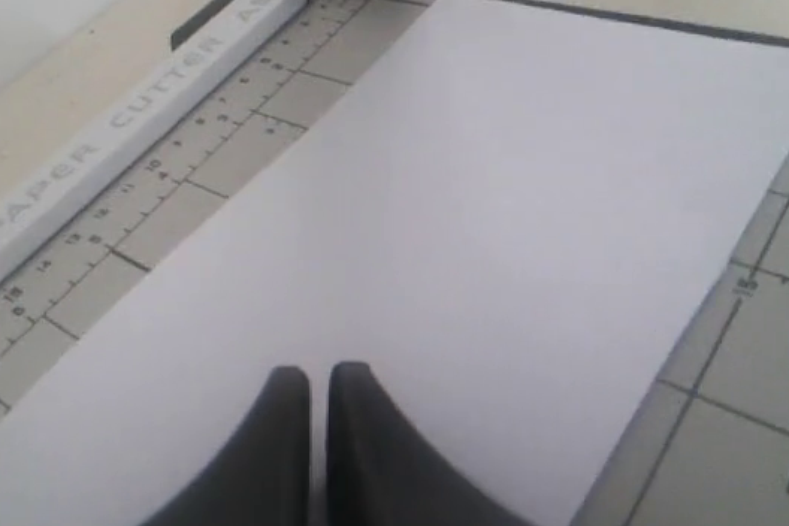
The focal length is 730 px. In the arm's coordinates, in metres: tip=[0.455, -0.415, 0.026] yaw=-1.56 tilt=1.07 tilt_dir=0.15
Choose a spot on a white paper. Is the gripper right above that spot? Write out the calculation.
White paper: at (511, 215)
Spot straight below the gripper: (348, 483)
Offset right in the image ~ 0.038 m
Offset up in the image ~ 0.060 m
Image right, in the arm's axes = (cos(yaw), sin(yaw)) = (cos(-1.56), sin(-1.56)) = (0.011, -1.000)
Image up, in the arm's axes = (-sin(yaw), cos(yaw)) = (1.000, 0.011)
Move = offset right * image right + offset up * image up = 0.038 * (0.011, -1.000) + 0.060 * (1.000, 0.011) = (0.060, -0.037) m
New position = tip + move = (0.455, -0.415) + (0.060, -0.037) = (0.515, -0.452) m
Distance to move = sqrt(0.060**2 + (-0.037)**2) = 0.070 m
Lined up (within 0.02 m)? 0.070 >= 0.02, so no
